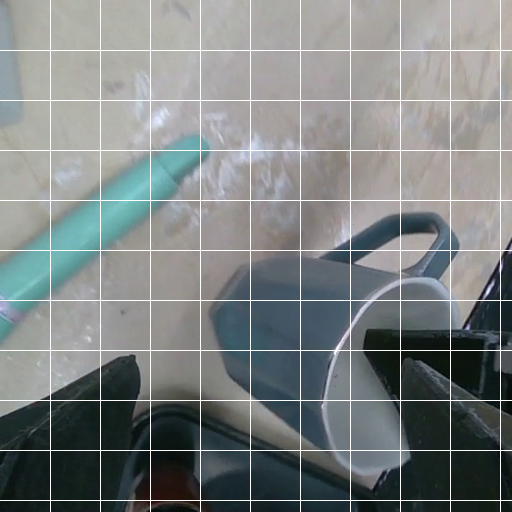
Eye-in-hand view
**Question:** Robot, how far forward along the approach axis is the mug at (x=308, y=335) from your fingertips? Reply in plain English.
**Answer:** Around 39 mm forward.

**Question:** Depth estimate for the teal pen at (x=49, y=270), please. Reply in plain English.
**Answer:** 324 mm.

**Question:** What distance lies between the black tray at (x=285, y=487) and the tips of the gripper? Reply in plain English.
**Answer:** About 319 mm from the black tray at (x=285, y=487).

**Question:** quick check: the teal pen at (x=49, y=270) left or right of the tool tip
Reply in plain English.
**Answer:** Left for the teal pen at (x=49, y=270).

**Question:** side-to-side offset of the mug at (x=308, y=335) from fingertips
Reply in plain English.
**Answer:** My estimate is 13 mm right.

